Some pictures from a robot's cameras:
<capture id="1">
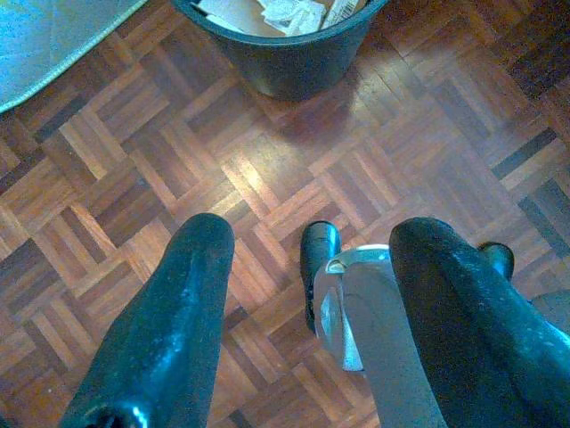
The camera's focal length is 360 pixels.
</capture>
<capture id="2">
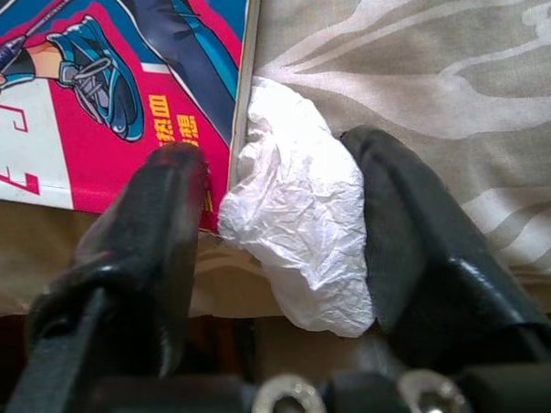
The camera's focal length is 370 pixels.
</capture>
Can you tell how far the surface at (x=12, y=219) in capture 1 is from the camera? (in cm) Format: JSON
{"estimate_cm": 67.6}
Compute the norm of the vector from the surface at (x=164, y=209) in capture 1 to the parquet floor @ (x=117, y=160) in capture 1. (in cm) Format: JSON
{"estimate_cm": 12.7}
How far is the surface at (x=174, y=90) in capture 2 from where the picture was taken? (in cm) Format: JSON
{"estimate_cm": 10.5}
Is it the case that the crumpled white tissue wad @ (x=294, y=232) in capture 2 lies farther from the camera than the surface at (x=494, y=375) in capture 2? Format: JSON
{"estimate": true}
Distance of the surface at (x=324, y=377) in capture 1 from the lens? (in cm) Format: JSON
{"estimate_cm": 64.0}
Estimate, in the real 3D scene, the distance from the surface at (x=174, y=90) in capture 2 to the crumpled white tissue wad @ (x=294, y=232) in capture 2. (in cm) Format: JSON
{"estimate_cm": 5.6}
